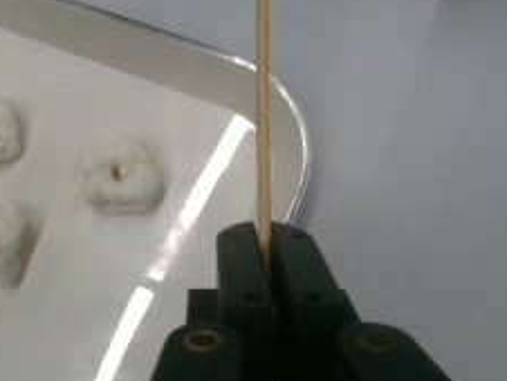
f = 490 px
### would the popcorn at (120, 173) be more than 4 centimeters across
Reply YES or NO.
NO

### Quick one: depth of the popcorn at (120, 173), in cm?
14.1 centimeters

